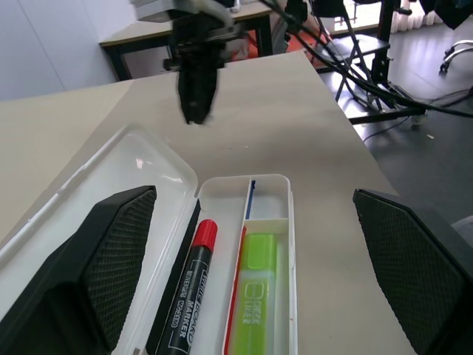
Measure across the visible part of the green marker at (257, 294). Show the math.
Actual span ≈ 2.5 cm
Endpoints: (237, 293), (274, 295)
Apparent span = √((274 - 237)² + (295 - 293)²) = 37 px
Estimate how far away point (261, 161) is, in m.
0.33
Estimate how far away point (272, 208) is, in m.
0.26
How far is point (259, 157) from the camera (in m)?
0.34
